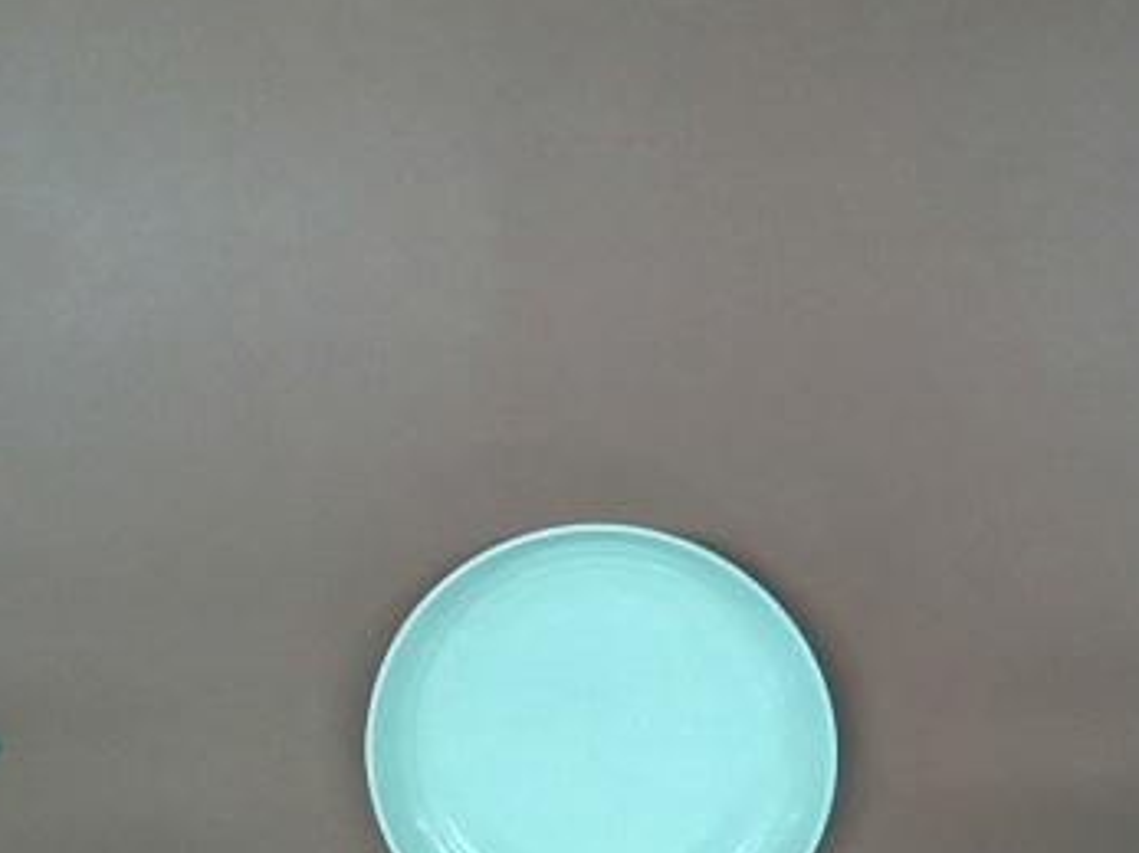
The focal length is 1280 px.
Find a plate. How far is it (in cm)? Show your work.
Pixel: (599, 746)
Endpoints: (369, 751), (835, 751)
Size in pixels = 835 - 369 = 466 px
True size ≈ 19.7 cm
Distance from the camera = focal length · true size / size in pixels = 1280 · 19.7 / 466 = 54.1 cm
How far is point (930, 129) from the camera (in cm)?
52.1
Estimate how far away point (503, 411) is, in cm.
54.0
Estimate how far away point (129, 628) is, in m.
0.56
